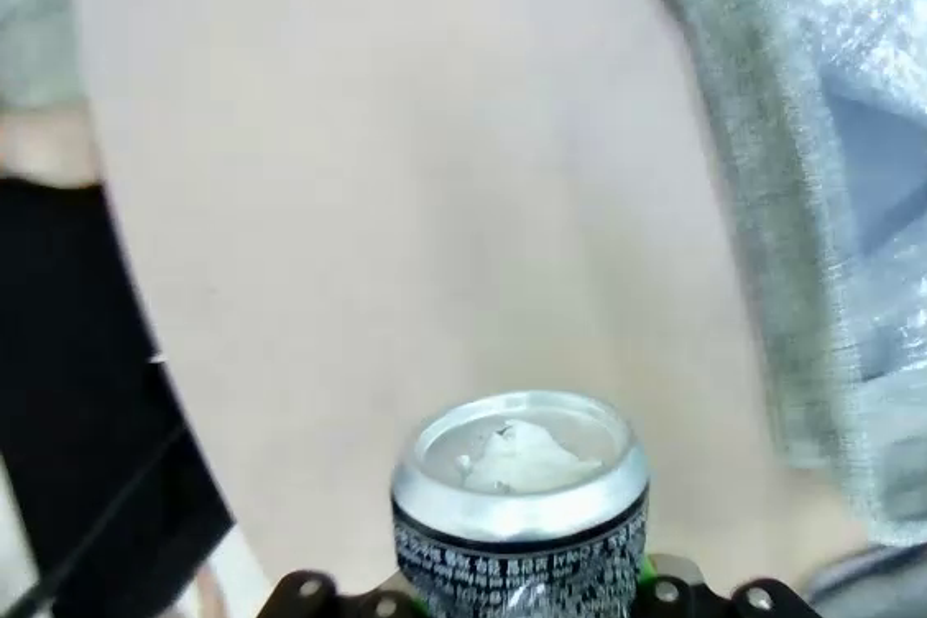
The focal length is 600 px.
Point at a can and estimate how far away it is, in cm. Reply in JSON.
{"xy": [520, 487], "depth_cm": 10.4}
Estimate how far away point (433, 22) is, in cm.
21.5
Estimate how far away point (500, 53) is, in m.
0.22
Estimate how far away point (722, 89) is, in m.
0.21
